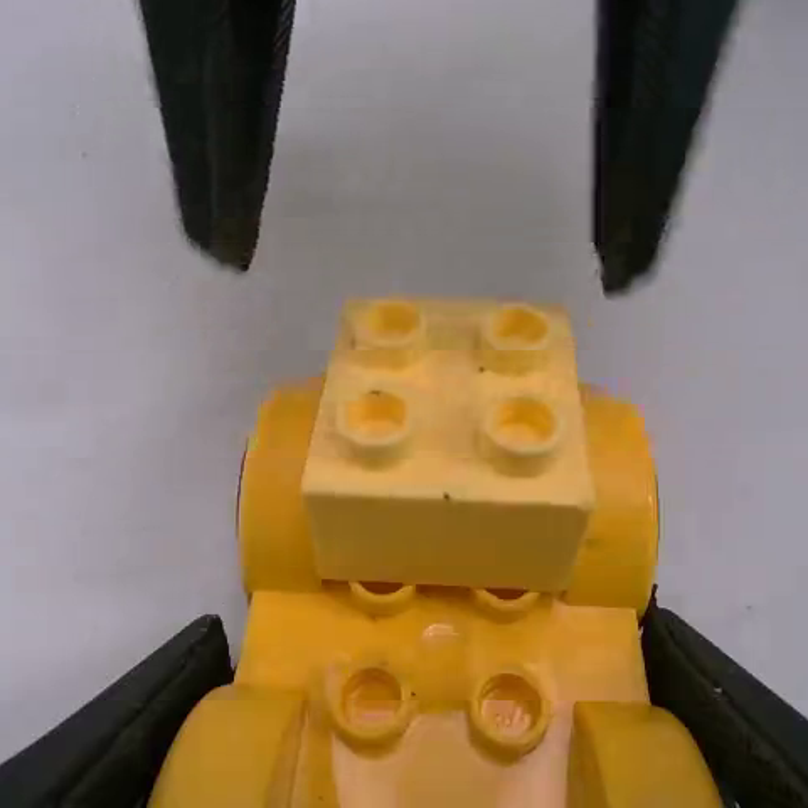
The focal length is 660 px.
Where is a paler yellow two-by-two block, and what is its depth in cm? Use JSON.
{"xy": [446, 446], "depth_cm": 7.6}
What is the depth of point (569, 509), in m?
0.072
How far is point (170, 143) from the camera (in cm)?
8.0
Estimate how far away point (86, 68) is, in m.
0.222
